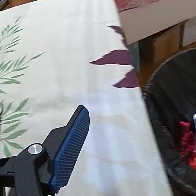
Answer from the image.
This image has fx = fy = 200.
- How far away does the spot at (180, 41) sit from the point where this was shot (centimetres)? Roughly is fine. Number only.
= 108
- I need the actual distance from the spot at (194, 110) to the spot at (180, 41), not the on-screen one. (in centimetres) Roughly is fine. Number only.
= 88
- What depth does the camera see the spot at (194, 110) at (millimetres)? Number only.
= 335
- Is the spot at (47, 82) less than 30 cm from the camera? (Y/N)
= Y
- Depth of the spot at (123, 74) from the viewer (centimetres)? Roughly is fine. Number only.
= 22
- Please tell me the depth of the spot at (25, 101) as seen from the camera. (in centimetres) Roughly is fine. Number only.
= 22
